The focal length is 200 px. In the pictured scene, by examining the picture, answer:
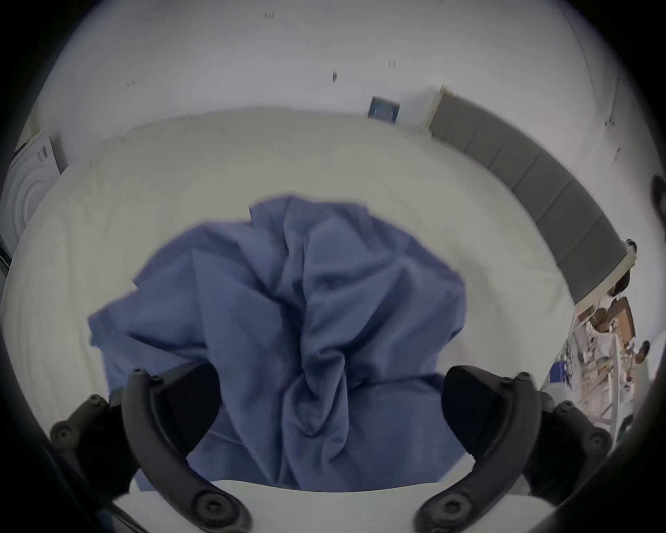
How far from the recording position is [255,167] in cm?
30.1

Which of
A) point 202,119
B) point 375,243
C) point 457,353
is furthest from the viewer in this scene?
point 202,119

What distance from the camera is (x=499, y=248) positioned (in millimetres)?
346

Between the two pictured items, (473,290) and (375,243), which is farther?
(473,290)

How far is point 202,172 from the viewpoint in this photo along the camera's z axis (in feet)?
0.878

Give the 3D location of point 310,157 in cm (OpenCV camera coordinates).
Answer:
(-4.6, -22.4, 36.1)

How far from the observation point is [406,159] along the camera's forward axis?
0.483 metres

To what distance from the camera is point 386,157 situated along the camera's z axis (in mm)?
454

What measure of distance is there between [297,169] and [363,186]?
12.0 cm

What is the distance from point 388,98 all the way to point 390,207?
0.945 meters

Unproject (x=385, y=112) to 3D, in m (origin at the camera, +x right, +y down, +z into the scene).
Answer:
(0.283, -0.846, 0.841)

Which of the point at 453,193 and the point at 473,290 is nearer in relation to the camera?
the point at 473,290

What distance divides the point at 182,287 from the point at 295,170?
275mm

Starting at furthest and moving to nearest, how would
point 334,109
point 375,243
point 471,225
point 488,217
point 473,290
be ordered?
point 334,109 > point 488,217 > point 471,225 > point 473,290 > point 375,243

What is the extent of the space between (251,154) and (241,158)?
0.025 meters

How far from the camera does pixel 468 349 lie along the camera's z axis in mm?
199

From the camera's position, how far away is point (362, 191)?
1.055ft

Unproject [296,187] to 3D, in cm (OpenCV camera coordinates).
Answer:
(-5.7, -12.5, 28.9)

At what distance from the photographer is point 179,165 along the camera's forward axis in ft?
0.894

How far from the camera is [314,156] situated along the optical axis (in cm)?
36.3

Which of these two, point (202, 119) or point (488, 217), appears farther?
point (202, 119)

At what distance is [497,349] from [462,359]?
0.085 metres

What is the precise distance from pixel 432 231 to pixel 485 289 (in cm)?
13.6
